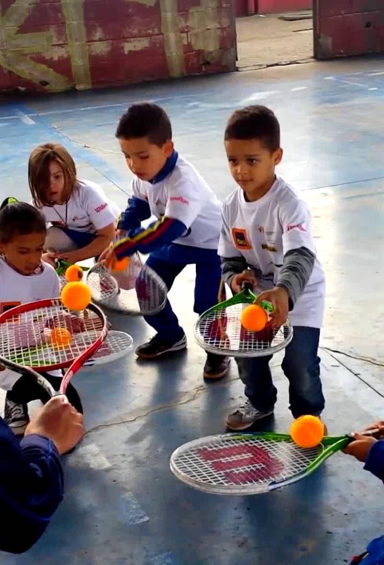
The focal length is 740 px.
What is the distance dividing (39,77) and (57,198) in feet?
25.9

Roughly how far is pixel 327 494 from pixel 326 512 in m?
0.10

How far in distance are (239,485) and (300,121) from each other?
669 cm

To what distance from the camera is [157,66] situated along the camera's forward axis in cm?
1173

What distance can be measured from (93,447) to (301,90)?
7.87 meters

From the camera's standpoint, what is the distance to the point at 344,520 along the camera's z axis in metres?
2.39

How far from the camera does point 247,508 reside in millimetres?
2496

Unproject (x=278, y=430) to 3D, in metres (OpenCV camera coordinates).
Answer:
(0.34, 0.59, 2.92)

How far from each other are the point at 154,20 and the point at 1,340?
32.5ft

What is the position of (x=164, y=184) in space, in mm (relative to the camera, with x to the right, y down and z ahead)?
(-125, -445, 3357)

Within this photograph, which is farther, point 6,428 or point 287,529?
point 287,529

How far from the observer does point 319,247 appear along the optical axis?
4660mm

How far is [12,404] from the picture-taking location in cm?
312

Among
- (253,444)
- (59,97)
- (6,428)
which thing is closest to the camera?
(6,428)

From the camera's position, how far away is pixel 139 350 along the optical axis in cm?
366

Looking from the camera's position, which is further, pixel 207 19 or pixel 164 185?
pixel 207 19

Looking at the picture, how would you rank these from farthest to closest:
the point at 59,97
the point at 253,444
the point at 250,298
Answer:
the point at 59,97
the point at 250,298
the point at 253,444

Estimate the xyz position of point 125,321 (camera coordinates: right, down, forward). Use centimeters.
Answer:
(-37, 22, 410)

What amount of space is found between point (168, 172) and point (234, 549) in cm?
169

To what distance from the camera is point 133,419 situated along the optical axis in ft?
10.1

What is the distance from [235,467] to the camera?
2.13 m

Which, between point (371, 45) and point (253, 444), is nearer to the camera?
point (253, 444)

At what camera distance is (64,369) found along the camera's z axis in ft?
8.86
